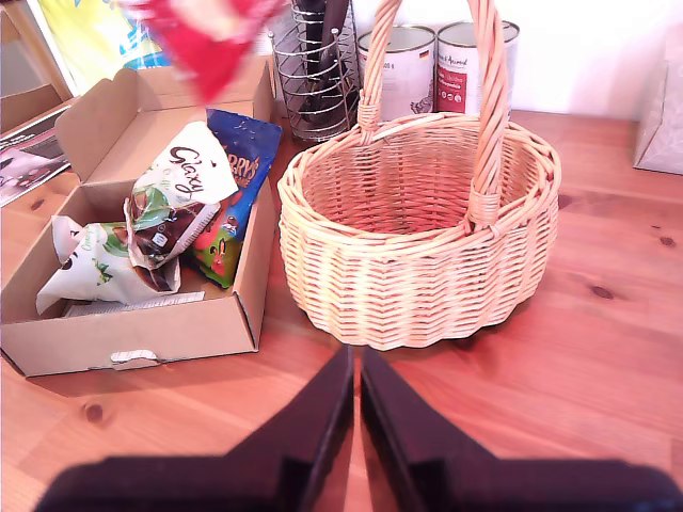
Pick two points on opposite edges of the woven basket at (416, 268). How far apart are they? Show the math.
Physical span: about 19.9 cm
Edges: (284, 175), (560, 175)
Apparent span = 560 - 284 = 276 px
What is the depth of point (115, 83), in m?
0.615
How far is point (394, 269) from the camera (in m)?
0.301
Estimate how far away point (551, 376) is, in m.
0.352
